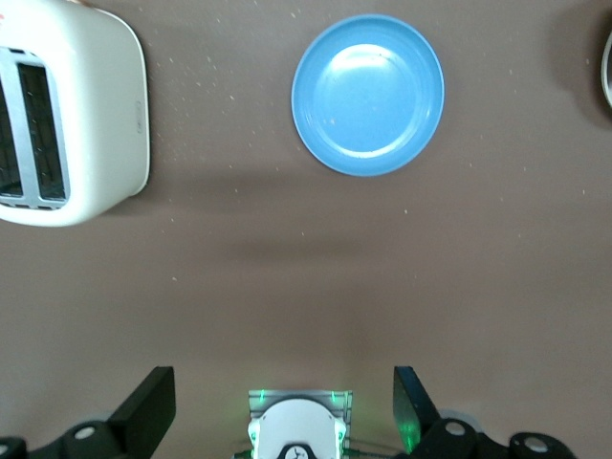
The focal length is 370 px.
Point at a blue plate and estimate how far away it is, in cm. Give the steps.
Position in the image: (368, 90)
Endpoints: (292, 95), (444, 95)
Span in the image = 444 - 292 = 152 px
Real span ≈ 20.0 cm
Distance = focal length × real span / span in the image = 370 × 20.0 / 152 = 48.7 cm
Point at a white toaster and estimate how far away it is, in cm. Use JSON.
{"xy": [75, 107], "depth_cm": 34.4}
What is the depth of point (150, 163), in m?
0.523
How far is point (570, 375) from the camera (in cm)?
69.6
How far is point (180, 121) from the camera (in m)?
0.505
